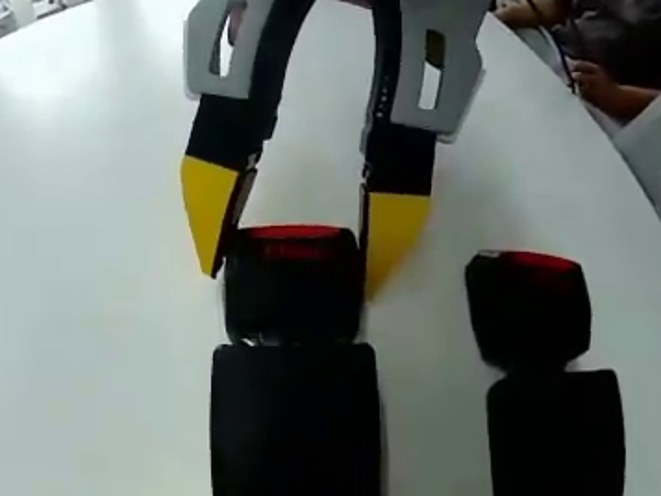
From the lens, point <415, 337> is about 6.0 in away.
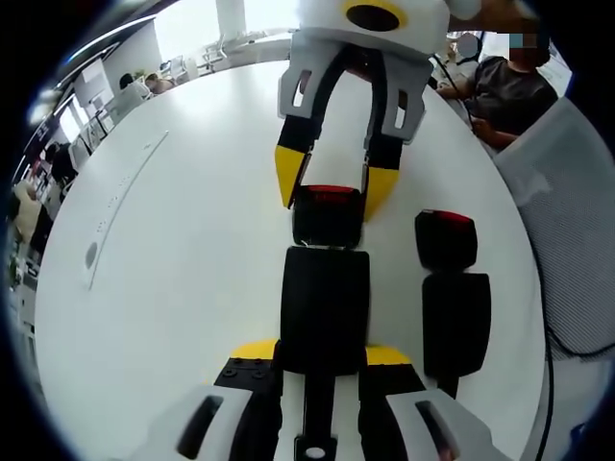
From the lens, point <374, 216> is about 6.6 in away.
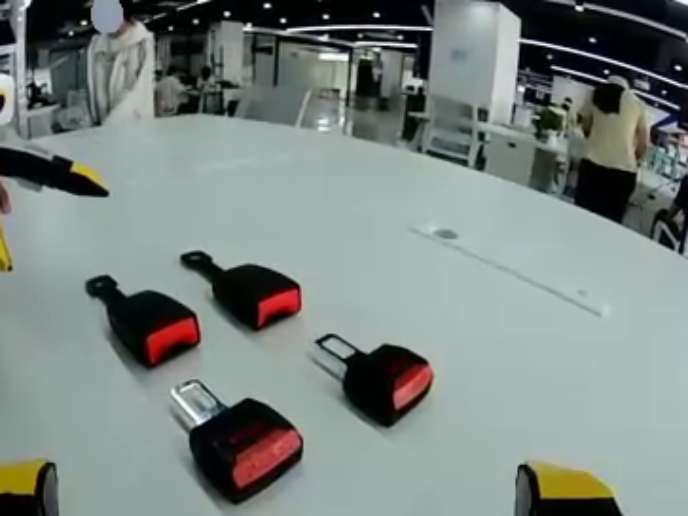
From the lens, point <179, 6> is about 219.2 in away.
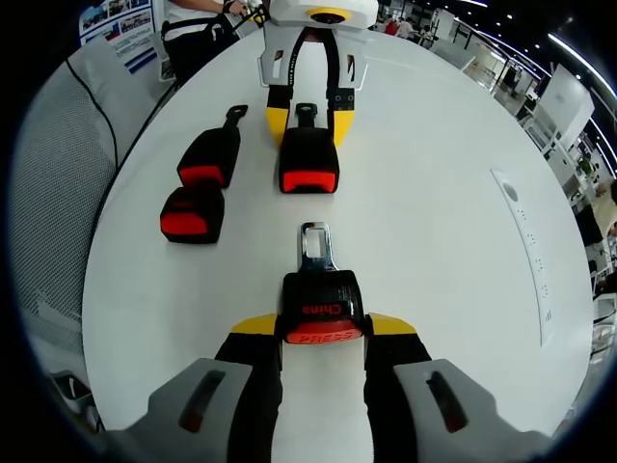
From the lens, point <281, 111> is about 6.6 in away.
